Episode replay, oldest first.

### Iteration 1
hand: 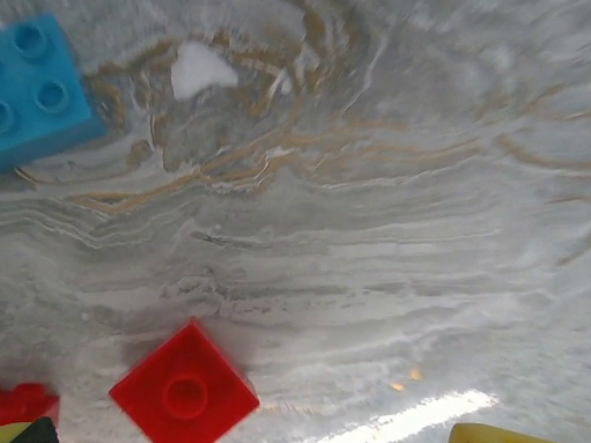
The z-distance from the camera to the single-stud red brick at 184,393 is 13 cm.

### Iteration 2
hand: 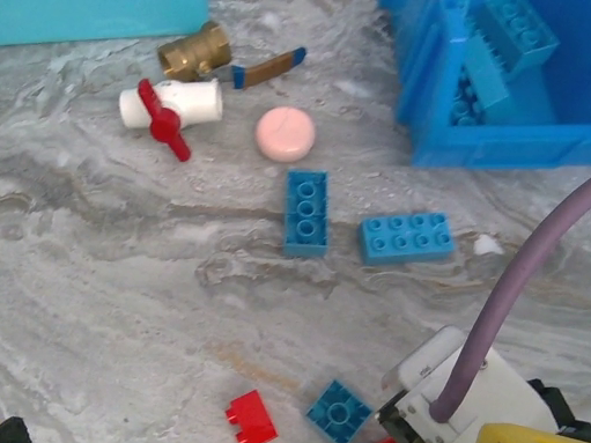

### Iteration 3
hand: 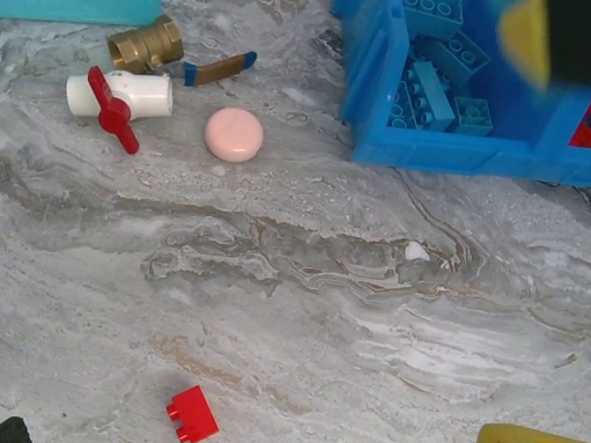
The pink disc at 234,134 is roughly 5 cm across.
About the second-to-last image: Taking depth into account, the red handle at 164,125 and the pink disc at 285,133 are 10 cm apart.
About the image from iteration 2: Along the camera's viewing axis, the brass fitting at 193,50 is 38 cm out.
